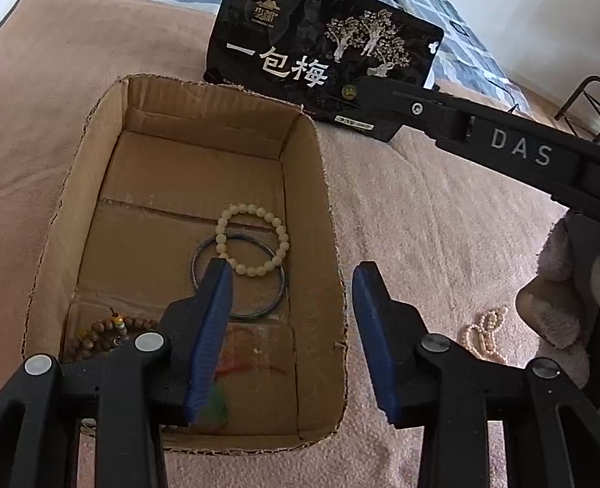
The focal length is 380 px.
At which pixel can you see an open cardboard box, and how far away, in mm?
(61, 216), 193 mm

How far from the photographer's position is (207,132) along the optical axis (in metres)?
0.32

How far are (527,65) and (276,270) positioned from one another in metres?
2.13

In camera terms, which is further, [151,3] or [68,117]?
[151,3]

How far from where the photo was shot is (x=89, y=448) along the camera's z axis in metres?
0.18

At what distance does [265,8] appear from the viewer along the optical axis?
320 millimetres

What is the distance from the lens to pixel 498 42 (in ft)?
5.14

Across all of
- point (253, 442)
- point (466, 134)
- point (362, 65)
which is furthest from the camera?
point (362, 65)

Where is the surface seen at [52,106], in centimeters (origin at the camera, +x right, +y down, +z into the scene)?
(-23.6, -12.0, 28.6)

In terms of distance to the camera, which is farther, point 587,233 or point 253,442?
point 253,442

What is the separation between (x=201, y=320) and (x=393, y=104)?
0.402 feet

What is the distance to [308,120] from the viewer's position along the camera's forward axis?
304 mm

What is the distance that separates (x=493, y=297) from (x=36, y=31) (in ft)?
1.98

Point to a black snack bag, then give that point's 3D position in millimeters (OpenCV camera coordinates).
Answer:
(319, 59), at (21, -189, 360)

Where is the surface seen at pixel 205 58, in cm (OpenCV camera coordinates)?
(-11.2, -21.5, 39.8)

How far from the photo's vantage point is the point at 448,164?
0.46m

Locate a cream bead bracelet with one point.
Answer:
[253,240]

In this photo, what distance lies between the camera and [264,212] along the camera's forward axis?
1.004 ft

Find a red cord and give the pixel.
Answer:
[239, 368]

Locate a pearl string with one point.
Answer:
(482, 333)

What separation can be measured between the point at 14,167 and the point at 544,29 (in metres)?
2.22

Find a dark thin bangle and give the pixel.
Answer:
[270, 299]

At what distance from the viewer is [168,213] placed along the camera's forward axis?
0.920 ft
